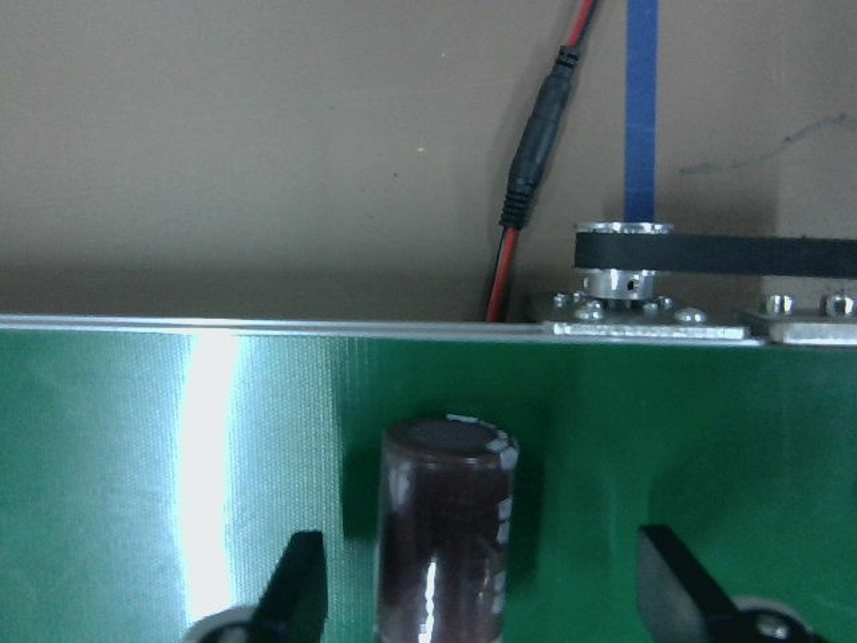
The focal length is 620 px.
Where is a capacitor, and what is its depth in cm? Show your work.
Location: (447, 468)
Edges: (380, 526), (508, 535)
Apparent size = sqrt((508 - 380)^2 + (535 - 526)^2) = 128 px
Real size: about 2.9 cm
Distance from the camera = focal length * real size / apparent size = 620 * 2.9 / 128 = 14.0 cm
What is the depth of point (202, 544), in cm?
16.5
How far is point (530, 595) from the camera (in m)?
0.163
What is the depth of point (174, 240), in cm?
22.0
